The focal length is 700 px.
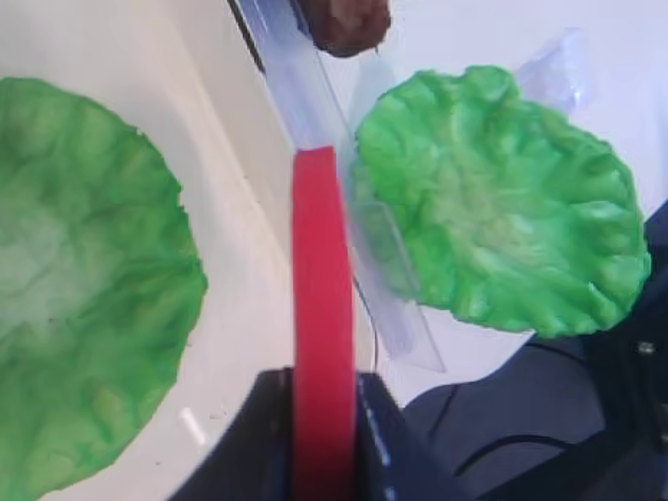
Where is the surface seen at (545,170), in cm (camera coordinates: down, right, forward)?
(-2.7, 7.1, 23.8)

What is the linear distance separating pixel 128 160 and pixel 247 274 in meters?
0.070

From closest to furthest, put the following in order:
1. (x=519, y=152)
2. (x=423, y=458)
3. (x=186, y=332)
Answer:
(x=423, y=458) < (x=186, y=332) < (x=519, y=152)

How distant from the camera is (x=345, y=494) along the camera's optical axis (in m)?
0.094

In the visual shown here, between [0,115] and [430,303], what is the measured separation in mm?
186

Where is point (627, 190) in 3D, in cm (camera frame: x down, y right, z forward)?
(-1.9, 9.1, 22.1)

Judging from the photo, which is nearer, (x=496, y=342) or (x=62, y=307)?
(x=62, y=307)

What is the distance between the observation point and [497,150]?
0.244 meters

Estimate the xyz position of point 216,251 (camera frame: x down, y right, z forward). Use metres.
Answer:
(0.001, -0.042, 0.248)

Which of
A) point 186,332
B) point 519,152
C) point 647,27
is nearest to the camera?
point 186,332

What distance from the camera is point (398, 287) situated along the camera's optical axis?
278 millimetres

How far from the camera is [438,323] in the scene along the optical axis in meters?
0.321

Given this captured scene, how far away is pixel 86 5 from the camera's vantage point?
212 millimetres

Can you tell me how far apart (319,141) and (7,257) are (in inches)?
4.78

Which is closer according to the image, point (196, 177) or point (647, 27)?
point (196, 177)

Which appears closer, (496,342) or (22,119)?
(22,119)

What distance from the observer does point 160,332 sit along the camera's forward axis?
0.214m

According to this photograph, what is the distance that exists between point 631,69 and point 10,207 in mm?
328

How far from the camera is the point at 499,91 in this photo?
0.231 metres

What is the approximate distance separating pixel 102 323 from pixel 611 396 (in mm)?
333

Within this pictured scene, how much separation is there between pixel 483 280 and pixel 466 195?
0.041 metres

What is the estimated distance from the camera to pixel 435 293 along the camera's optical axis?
0.299 meters

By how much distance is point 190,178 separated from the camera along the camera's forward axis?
0.240m
